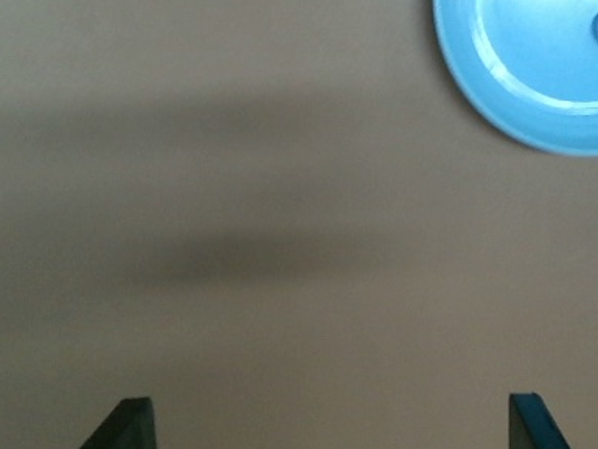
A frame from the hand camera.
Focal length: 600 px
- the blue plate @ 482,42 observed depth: 0.355 metres
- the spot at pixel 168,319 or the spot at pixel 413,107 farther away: The spot at pixel 168,319
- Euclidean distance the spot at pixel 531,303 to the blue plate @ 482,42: 0.184 metres
